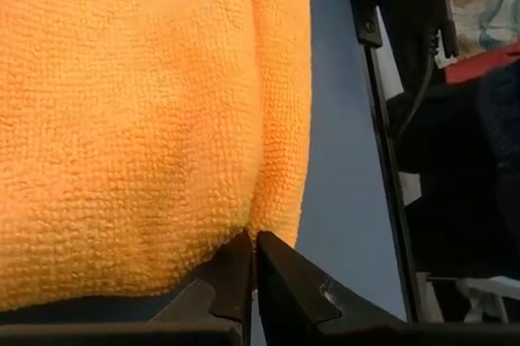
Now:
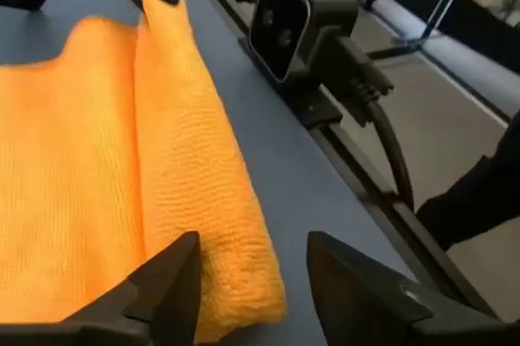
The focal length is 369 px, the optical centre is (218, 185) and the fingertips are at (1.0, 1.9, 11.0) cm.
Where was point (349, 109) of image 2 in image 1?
[392, 42]
